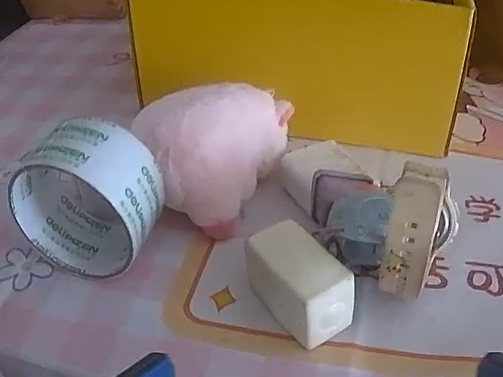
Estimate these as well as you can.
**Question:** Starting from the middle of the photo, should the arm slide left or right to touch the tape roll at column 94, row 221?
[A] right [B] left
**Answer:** [B] left

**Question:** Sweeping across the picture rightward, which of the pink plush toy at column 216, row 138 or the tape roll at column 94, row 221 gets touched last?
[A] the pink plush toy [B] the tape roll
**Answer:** [A] the pink plush toy

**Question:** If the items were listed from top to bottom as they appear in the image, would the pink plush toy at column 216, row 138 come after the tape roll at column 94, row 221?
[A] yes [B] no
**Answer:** [B] no

